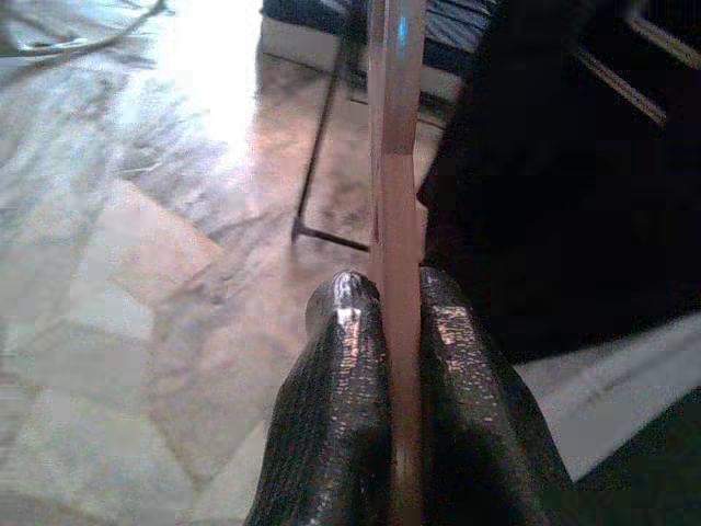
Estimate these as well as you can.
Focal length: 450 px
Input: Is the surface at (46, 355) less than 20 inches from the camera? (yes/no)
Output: No
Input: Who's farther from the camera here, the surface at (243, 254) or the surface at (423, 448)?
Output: The surface at (243, 254)
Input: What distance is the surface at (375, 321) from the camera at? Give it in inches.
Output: 2.7 inches
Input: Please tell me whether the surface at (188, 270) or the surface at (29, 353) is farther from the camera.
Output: The surface at (188, 270)
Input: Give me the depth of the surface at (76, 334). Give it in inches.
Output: 31.4 inches
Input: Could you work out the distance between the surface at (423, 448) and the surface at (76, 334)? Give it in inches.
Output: 35.3 inches
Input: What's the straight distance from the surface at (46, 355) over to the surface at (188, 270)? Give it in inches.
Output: 11.2 inches
